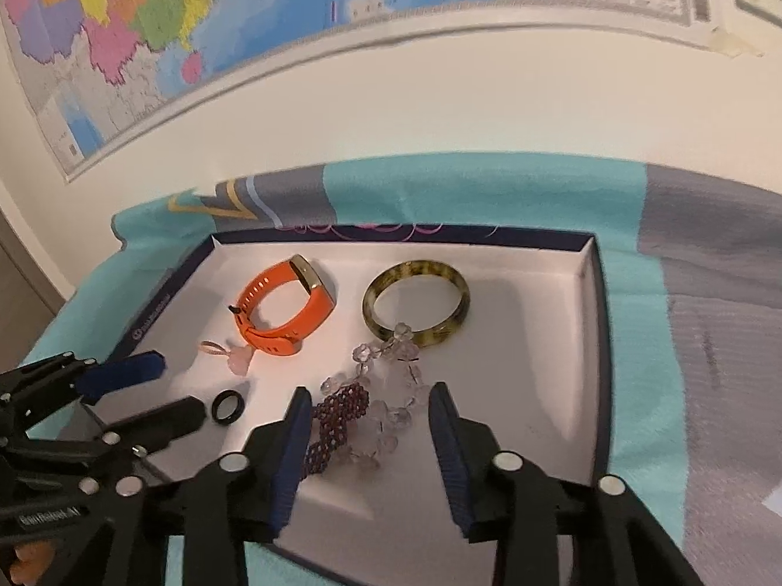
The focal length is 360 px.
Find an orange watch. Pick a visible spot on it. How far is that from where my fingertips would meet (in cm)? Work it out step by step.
Where the fingertips would meet: pixel (371, 405), depth ≈ 12.9 cm
Orange watch: pixel (280, 342), depth ≈ 19.8 cm
Forward = object depth − fingertip depth = 19.8 − 12.9 = 6.9 cm
Right of the fingertips ≈ -5.1 cm
Down from the fingertips ≈ -1.7 cm
Total distance = √(forward² + right² + down²) = √(6.9² + (-5.1)² + (-1.7)²) = 8.7 cm
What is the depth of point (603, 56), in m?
0.150
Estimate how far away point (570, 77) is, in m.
0.172
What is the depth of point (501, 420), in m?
0.147
